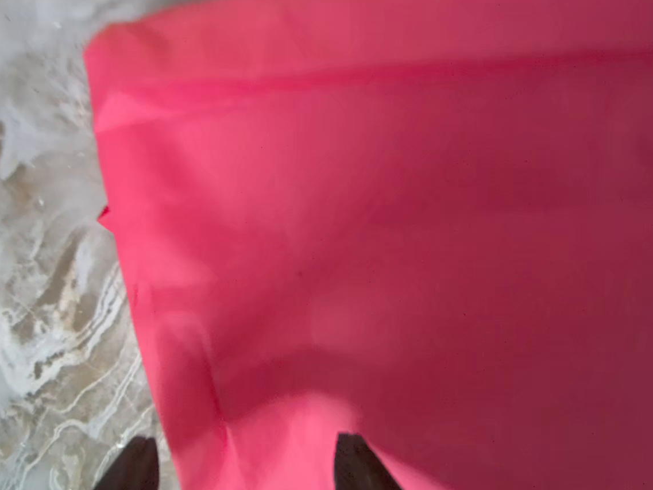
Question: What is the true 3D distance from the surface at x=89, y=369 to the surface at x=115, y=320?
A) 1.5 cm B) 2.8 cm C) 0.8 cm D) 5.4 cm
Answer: B)

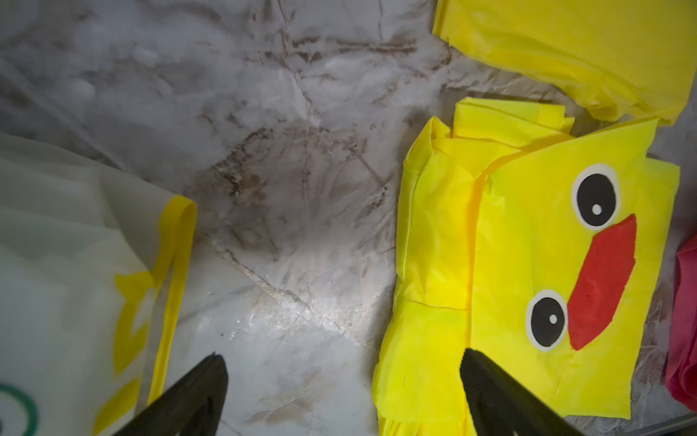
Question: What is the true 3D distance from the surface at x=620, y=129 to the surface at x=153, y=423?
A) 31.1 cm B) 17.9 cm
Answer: A)

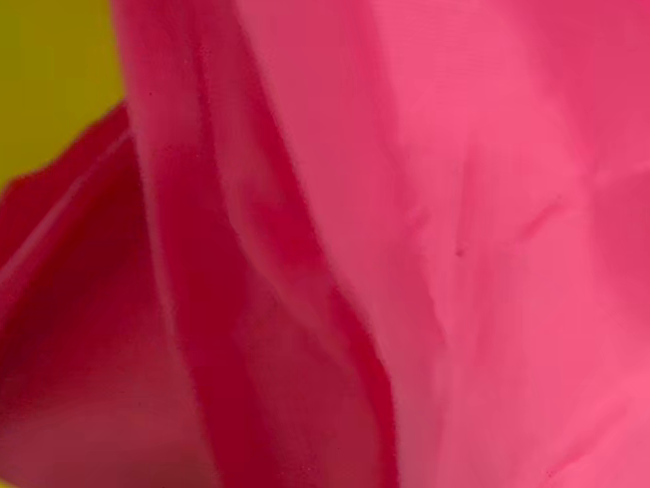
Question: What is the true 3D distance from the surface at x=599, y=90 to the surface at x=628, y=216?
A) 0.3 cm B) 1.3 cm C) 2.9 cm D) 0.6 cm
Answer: C)

